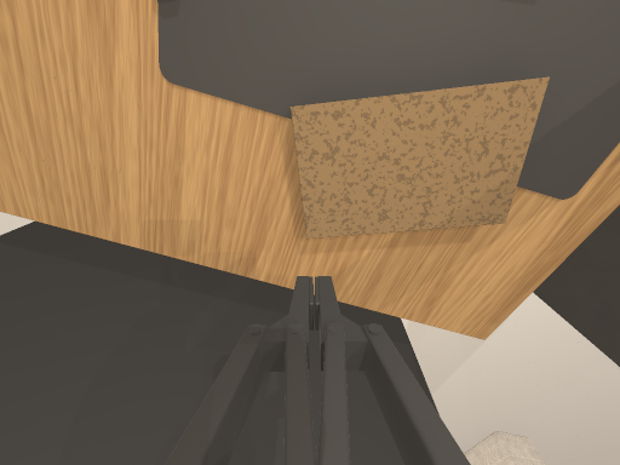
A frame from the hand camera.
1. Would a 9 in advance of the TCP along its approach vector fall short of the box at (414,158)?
No.
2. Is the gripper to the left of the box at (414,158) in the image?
Yes.
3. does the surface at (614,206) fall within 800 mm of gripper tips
Yes.
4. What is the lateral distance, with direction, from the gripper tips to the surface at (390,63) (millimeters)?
Right 58 mm.
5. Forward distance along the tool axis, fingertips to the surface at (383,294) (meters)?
0.125 m.
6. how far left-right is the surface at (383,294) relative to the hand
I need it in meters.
Right 0.085 m.
